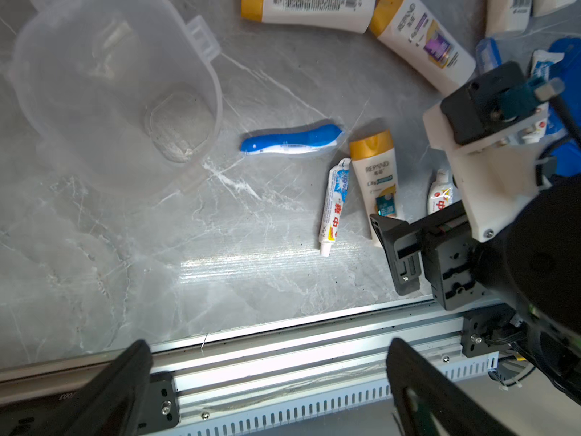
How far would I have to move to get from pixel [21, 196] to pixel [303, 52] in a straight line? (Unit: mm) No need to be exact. It's about 296 mm.
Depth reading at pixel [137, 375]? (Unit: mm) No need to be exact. 80 mm, roughly.
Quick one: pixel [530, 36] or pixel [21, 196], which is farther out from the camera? That would be pixel [530, 36].
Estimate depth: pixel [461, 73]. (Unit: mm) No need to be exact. I'd say 260 mm.
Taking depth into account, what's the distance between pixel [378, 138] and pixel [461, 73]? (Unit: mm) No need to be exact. That's roughly 103 mm.
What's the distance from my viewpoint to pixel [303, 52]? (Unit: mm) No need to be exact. Around 241 mm.
